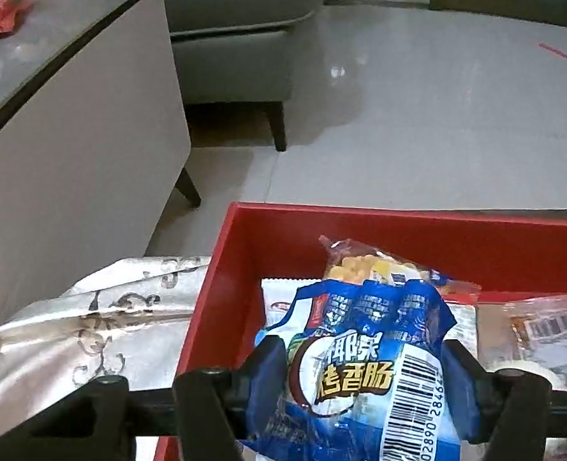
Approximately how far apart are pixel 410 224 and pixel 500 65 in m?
1.128

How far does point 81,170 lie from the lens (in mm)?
434

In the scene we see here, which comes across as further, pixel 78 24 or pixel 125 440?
pixel 78 24

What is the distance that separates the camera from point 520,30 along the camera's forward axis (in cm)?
136.7

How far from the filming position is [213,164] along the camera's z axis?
0.889 metres

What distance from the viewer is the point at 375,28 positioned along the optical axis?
1382mm

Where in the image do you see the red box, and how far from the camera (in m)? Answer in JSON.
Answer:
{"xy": [421, 234], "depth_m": 0.270}

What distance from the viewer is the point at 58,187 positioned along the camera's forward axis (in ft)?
1.300

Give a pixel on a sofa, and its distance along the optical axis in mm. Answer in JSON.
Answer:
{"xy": [243, 6], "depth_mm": 667}

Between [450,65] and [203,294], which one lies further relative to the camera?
[450,65]

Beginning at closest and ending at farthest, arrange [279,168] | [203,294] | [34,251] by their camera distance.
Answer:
1. [203,294]
2. [34,251]
3. [279,168]

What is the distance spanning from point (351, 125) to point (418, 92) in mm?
223

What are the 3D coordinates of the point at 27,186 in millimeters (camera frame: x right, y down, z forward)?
(-212, -36, 350)

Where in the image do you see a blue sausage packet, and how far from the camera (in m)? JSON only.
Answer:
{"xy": [358, 395], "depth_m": 0.134}

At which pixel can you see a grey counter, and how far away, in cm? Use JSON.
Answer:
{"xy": [0, 110], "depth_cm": 30.7}

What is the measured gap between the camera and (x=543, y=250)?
0.262m

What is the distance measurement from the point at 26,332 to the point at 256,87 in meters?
0.602

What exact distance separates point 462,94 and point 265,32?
1.840 ft

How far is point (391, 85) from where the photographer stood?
1.086 metres

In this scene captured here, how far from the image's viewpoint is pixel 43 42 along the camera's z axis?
389mm

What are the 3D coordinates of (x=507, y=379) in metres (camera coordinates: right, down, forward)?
(0.050, 0.035, 0.096)
